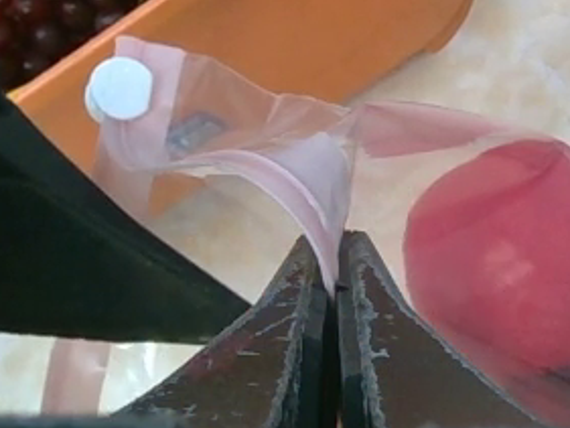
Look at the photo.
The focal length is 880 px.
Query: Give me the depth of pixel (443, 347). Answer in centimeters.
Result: Approximately 9.7 centimeters.
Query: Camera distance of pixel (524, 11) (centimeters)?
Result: It's about 43.4 centimeters away.
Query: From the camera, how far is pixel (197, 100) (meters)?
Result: Estimated at 0.217 meters.
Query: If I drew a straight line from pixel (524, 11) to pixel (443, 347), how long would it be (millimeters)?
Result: Best guess: 372 millimeters.
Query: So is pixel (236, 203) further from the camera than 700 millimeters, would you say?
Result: no
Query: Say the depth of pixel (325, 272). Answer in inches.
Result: Somewhere near 5.0 inches.
